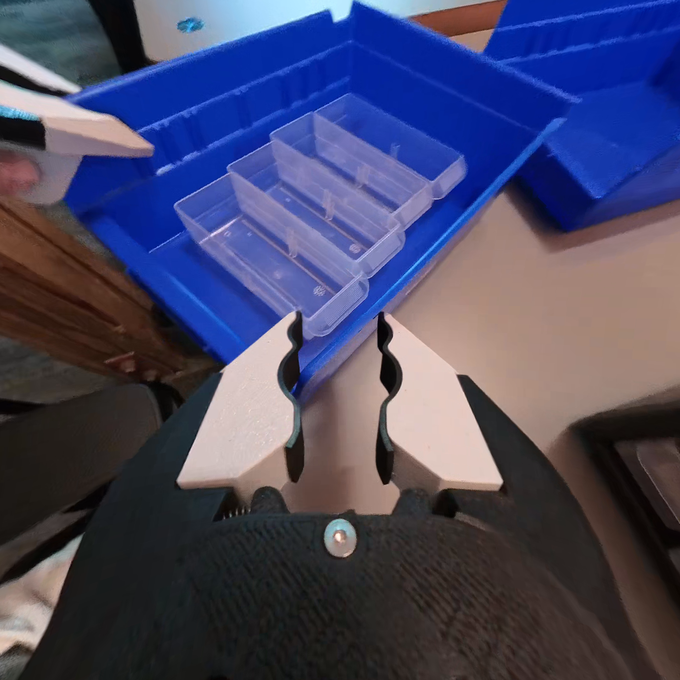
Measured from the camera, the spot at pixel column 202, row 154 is 22.9 cm away.
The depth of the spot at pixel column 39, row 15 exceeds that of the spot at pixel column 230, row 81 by 158.1 cm.
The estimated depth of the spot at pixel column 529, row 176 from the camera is 28.9 cm.
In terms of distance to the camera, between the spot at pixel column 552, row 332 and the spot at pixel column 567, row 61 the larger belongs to the spot at pixel column 567, row 61.
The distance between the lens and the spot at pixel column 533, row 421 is 21.9 cm.
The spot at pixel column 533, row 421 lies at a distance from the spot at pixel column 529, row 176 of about 24.3 cm.
